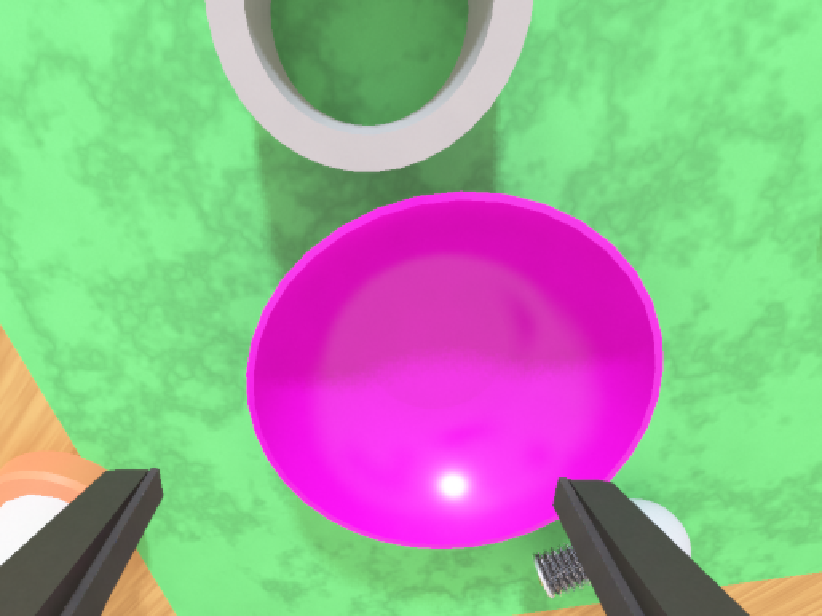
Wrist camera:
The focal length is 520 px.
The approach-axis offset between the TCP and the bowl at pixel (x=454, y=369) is 6.5 inches.
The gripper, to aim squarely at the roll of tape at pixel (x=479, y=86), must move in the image up.
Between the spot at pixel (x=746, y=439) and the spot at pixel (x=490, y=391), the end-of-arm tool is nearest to the spot at pixel (x=490, y=391).
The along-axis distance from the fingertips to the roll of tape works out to 4.5 inches.
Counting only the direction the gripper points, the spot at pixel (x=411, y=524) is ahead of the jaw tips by 5.1 inches.
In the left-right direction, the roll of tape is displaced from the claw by 1.5 inches right.
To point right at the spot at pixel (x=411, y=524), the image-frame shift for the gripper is down.
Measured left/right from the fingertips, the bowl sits 1.8 inches right.
